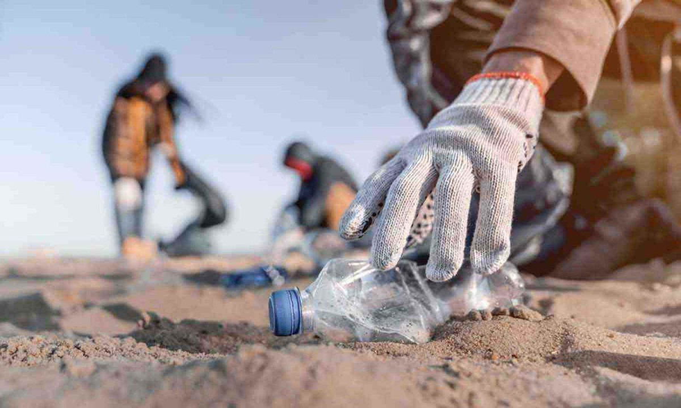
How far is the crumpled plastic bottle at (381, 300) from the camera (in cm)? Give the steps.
Opposite edges: (268, 297), (516, 305)
Actual size: about 19.1 cm
Size in pixels = sqrt((516 - 268)^2 + (305 - 297)^2) = 248 px
Focal length: about 540 px
Depth = focal length * actual size / size in pixels = 540 * 19.1 / 248 = 41.6 cm
